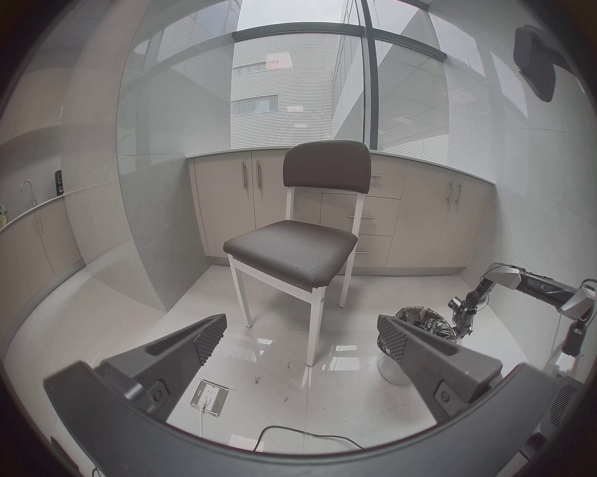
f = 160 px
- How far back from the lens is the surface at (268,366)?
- The depth is 51.8 cm.
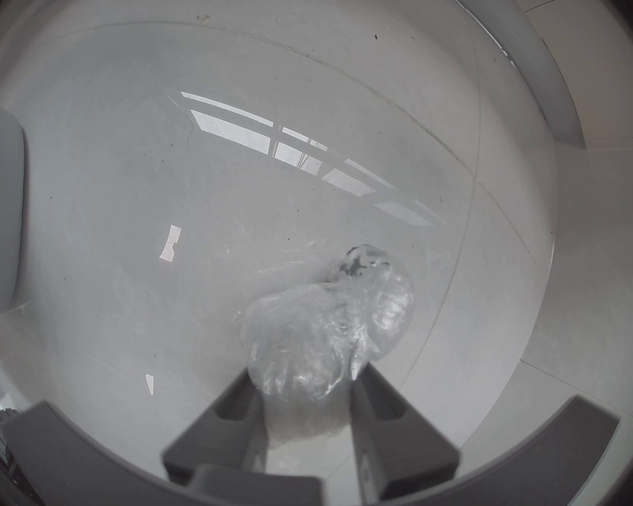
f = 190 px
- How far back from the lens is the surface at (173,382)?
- The depth is 9.1 cm.
